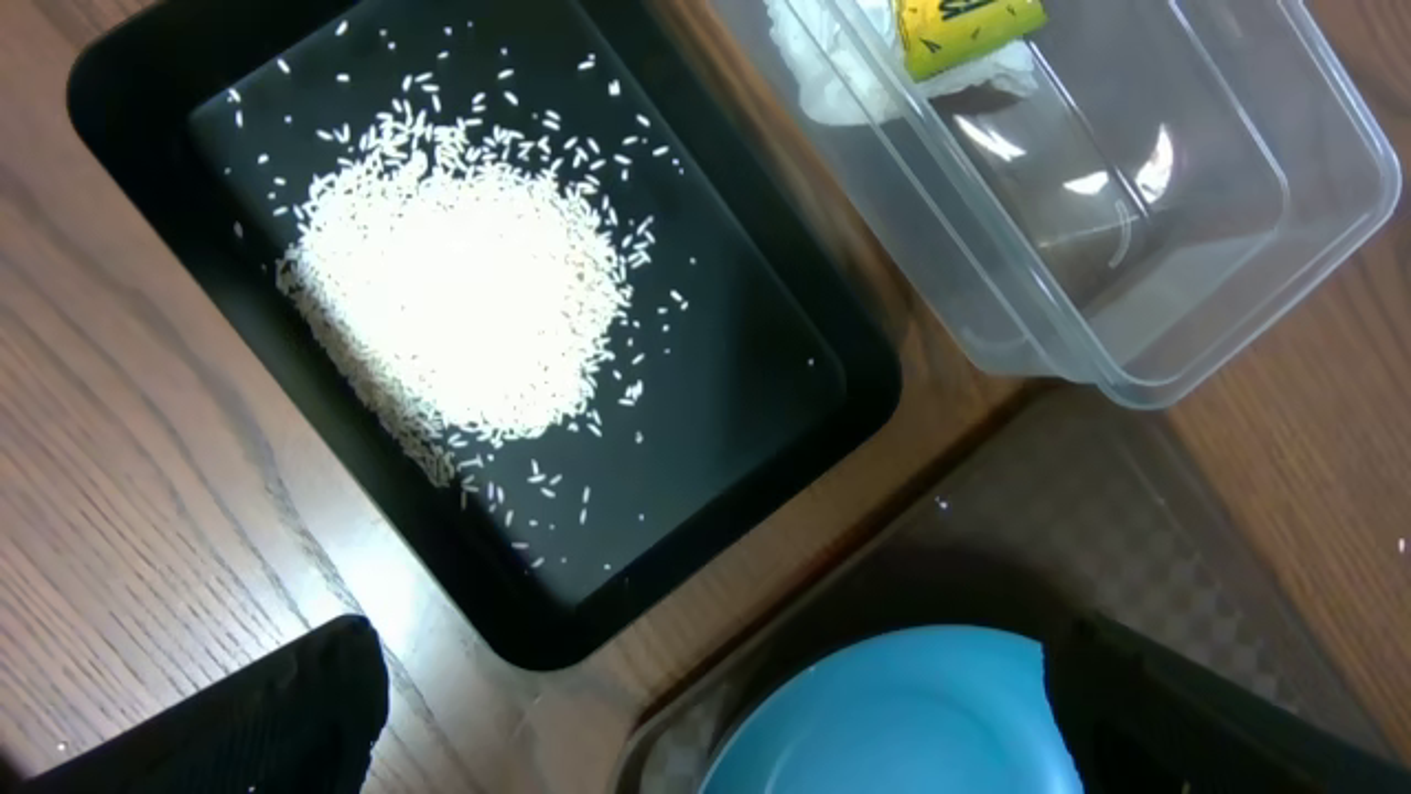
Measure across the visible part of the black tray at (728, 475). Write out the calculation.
True span ≈ 20.6 cm
Edge pixels: (288, 394), (691, 72)
Apparent span = √((691 - 288)² + (394 - 72)²) = 516 px
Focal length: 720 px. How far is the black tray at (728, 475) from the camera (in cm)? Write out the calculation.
Distance from the camera = focal length · true span / apparent span = 720 · 20.6 / 516 = 28.7 cm
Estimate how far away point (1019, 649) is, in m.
0.302
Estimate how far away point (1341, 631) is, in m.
0.348
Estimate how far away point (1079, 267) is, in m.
0.326
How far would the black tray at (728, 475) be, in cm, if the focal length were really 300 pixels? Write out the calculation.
Distance from the camera = focal length · true span / apparent span = 300 · 20.6 / 516 = 12.0 cm
